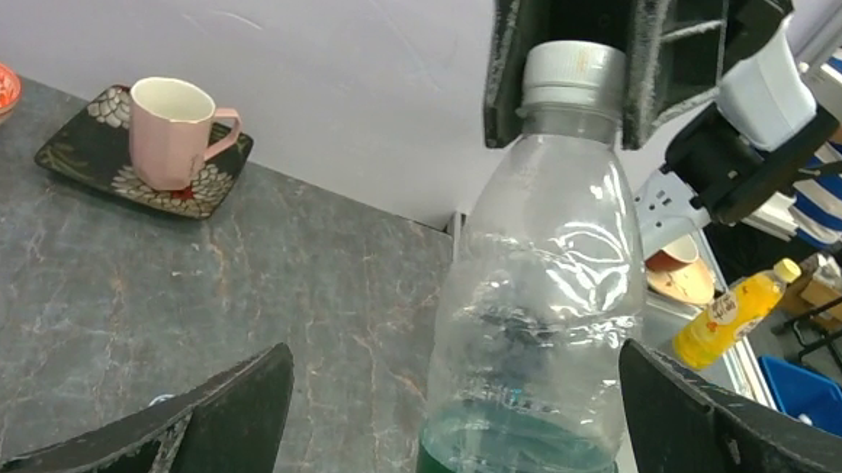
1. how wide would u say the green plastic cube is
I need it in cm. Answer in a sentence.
I can't answer that: there isn't a green plastic cube in the photo.
2. gripper aperture needed for the pink mug, in cm? Answer in a sentence.
I'd put it at 12.0 centimeters.
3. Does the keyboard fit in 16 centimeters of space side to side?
I can't spot any keyboard.
